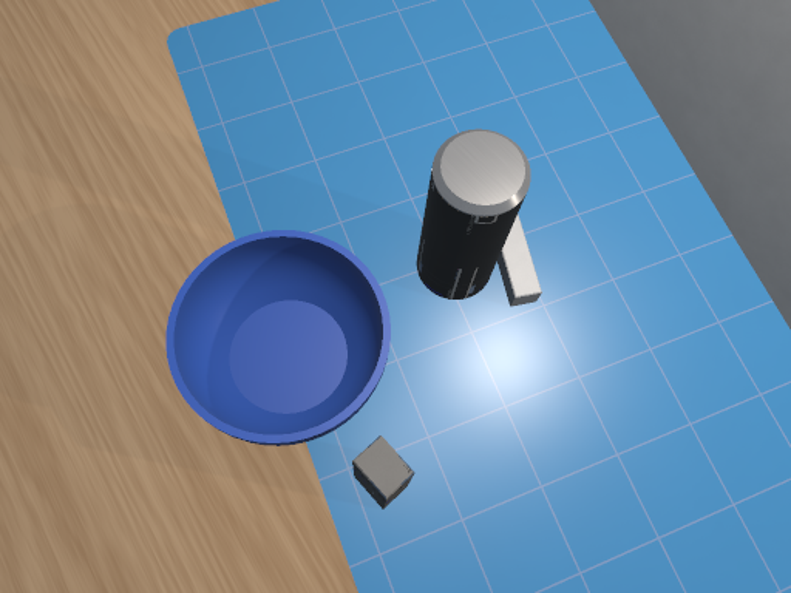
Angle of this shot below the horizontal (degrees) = 69 degrees
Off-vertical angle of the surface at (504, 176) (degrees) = 90 degrees
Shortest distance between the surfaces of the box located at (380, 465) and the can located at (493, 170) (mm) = 114 mm
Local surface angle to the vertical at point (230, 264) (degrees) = 9 degrees
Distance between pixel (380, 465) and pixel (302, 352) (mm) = 120 mm
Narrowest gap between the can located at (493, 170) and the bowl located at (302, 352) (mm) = 38 mm
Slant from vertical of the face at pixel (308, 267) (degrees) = 25 degrees
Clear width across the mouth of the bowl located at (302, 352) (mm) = 122 mm
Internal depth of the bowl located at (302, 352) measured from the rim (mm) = 53 mm
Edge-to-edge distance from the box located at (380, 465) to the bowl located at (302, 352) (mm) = 22 mm
